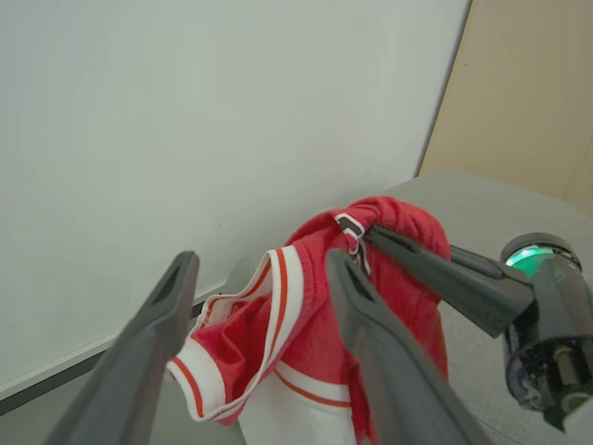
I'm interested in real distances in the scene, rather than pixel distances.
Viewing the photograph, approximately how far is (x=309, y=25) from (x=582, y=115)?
85.5cm

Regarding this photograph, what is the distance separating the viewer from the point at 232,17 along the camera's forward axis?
630mm

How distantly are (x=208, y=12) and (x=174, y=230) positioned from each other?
446 mm

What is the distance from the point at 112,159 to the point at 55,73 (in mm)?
157

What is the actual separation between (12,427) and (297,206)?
0.888m

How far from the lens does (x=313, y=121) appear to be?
94.4 cm

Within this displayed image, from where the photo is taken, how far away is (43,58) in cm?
41.3

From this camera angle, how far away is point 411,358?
69mm

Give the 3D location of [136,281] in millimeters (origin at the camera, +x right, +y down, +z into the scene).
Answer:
(-358, 133, 669)

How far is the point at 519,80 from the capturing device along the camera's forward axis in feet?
3.762

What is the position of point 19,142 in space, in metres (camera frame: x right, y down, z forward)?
(-0.410, -0.121, 0.420)

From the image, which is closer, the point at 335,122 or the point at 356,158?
the point at 335,122

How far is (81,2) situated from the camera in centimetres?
42.7

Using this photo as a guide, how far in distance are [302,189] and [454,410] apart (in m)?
0.991

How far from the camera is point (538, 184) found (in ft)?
3.725

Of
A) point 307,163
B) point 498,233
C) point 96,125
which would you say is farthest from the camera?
point 307,163

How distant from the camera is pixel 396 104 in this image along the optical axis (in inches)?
50.68

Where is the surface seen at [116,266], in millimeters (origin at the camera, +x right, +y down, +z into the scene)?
(-374, 91, 617)

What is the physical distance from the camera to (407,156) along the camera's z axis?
157.7cm

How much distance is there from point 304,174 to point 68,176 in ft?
2.183

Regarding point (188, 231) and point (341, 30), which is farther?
point (341, 30)

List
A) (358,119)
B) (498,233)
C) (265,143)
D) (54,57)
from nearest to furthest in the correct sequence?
(54,57)
(498,233)
(265,143)
(358,119)

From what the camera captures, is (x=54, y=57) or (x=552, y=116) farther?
(x=552, y=116)
